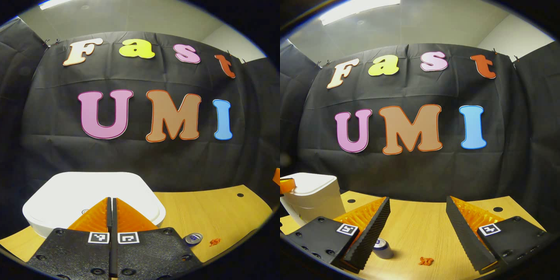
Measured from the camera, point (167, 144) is 63 cm away.
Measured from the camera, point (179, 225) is 35 cm away.
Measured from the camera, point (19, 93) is 40 cm away.
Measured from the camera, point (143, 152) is 63 cm away.
